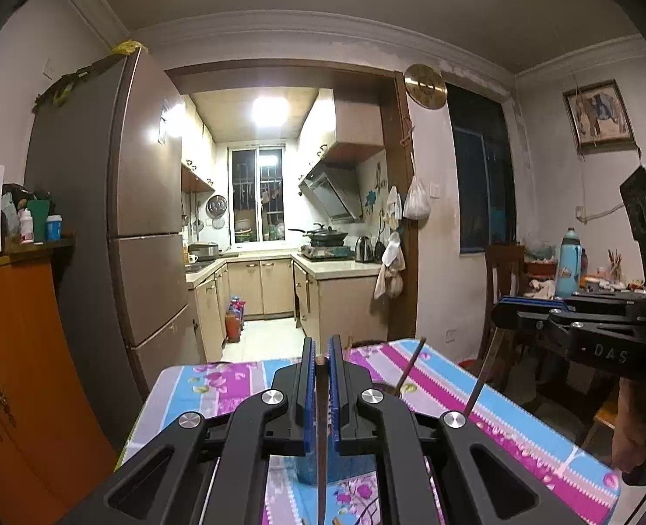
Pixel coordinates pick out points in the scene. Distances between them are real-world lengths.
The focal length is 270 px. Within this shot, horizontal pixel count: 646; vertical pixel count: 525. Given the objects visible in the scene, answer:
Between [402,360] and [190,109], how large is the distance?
244.2cm

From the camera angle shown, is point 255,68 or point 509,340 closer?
point 255,68

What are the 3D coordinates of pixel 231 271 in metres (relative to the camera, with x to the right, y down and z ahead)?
(-1.066, 0.097, 3.020)

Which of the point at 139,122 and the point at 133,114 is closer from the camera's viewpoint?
the point at 133,114

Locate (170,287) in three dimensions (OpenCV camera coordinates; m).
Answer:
(-0.638, 0.098, 1.003)

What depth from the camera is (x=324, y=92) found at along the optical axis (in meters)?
1.82

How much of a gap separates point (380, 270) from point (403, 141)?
2.731ft

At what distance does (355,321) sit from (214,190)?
2443 mm

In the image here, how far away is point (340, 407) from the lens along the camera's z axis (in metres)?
0.07

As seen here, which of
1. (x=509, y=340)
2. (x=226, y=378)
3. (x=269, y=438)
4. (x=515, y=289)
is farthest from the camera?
(x=515, y=289)

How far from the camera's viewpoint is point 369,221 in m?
2.22

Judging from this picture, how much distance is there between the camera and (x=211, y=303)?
201.6 centimetres

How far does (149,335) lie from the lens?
76.4cm

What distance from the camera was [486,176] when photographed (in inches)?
69.99

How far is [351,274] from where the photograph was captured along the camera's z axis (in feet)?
5.83

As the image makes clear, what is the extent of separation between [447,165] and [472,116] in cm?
67.6

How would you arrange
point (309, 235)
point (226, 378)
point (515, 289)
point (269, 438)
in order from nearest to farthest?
1. point (269, 438)
2. point (226, 378)
3. point (515, 289)
4. point (309, 235)

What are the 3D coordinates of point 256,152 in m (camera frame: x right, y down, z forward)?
(-0.915, -1.524, 3.442)

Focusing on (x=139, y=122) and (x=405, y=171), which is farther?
(x=405, y=171)

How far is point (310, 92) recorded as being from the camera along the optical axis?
2.10 m

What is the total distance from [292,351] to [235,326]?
2.179 feet

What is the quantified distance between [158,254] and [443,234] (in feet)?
5.18

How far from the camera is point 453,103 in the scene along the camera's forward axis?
1641 millimetres
